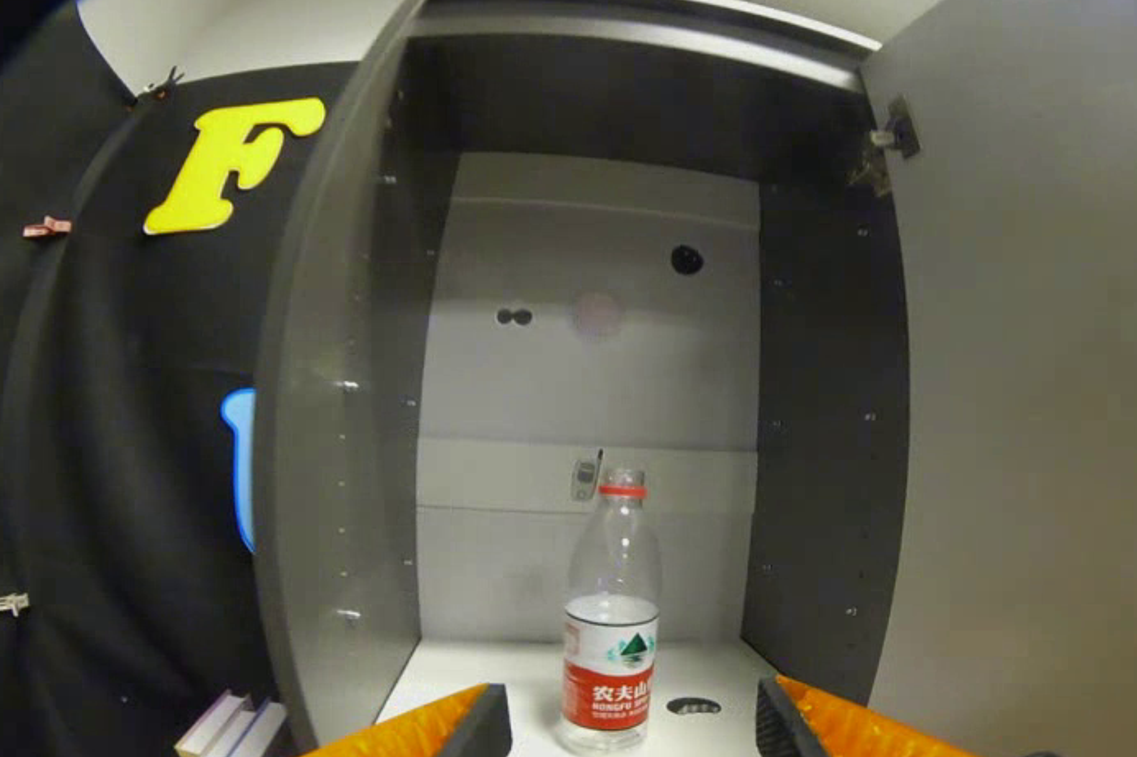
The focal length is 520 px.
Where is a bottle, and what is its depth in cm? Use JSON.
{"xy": [615, 567], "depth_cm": 31.3}
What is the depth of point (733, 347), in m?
0.555
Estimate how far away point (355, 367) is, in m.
0.306
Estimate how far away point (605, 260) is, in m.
0.530
